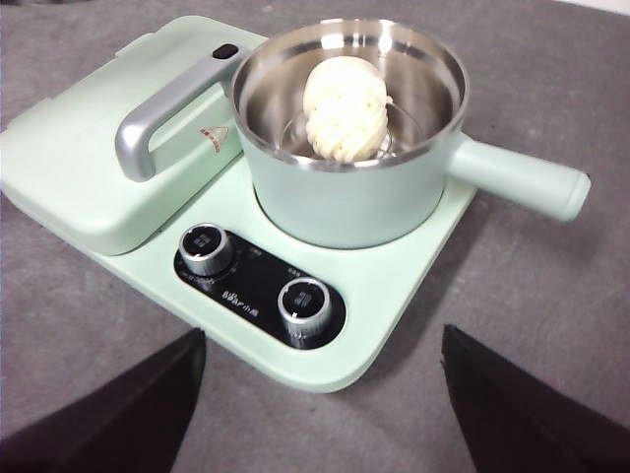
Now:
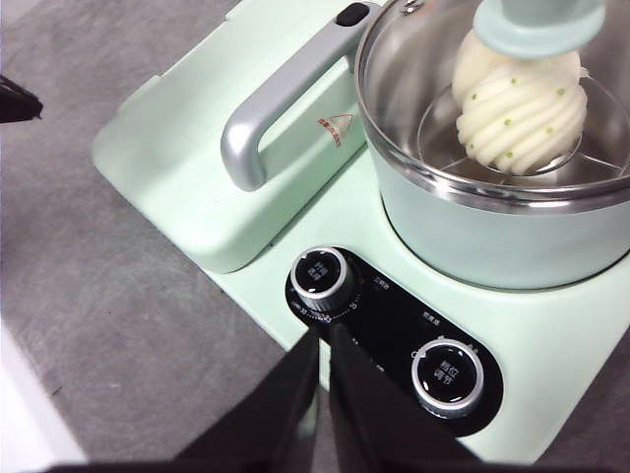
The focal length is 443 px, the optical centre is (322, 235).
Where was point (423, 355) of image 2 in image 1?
[287, 290]
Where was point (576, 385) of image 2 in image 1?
[394, 305]
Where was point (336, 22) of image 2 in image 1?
[212, 56]
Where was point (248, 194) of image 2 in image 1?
[138, 185]
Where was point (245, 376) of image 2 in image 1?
[136, 354]
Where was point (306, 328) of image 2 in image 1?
[193, 290]
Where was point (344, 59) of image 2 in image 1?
[219, 84]
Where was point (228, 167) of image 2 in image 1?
[121, 159]
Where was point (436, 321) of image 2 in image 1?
[298, 274]
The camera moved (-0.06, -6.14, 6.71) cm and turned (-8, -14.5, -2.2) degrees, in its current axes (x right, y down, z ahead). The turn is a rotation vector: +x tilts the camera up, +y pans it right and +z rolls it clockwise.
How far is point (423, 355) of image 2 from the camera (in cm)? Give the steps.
In image 1: (287, 290)
Lens distortion: small
Without the rotation = (287, 290) rotated by (8, 14.5, 2.2) degrees = (399, 229)
Parallax in y = 229 - 355 = -126 px
Pixels from centre = 229 - 235 = -6 px
Depth = (focal length * move down - pixels from centre * move ahead) / parallax = (443 * (-6.14) - (-6) * 6.71) / (-126) = (-2720.02 - (-40.26)) / (-126) = -2679.76 / (-126) = 21.3 cm
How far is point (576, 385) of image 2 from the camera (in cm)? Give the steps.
In image 1: (394, 305)
Lens distortion: small
Without the rotation = (394, 305) rotated by (8, 14.5, 2.2) degrees = (513, 250)
Parallax in y = 250 - 385 = -135 px
Pixels from centre = 250 - 235 = 15 px
Depth = (focal length * move down - pixels from centre * move ahead) / parallax = (443 * (-6.14) - 15 * 6.71) / (-135) = (-2720.02 - 100.65) / (-135) = -2820.67 / (-135) = 20.9 cm
